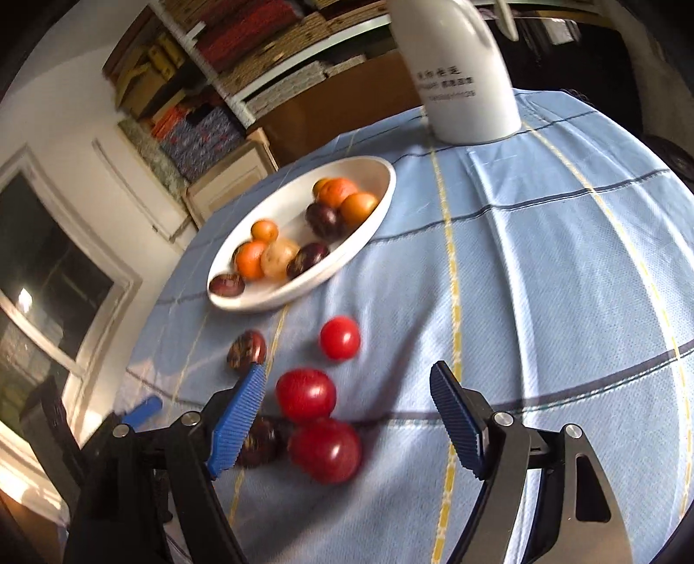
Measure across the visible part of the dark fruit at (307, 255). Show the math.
Real size ≈ 4.3 cm
Edges: (286, 270), (325, 245)
Size in pixels = √((325 − 286)² + (270 − 245)²) = 46 px
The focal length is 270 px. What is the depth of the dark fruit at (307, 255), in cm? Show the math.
Depth = focal length × real size / size in pixels = 270 × 4.3 / 46 = 25.2 cm
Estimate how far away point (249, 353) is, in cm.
20.9
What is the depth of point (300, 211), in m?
0.367
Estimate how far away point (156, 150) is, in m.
1.134
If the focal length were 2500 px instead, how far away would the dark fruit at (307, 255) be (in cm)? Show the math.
Depth = focal length × real size / size in pixels = 2500 × 4.3 / 46 = 233.7 cm
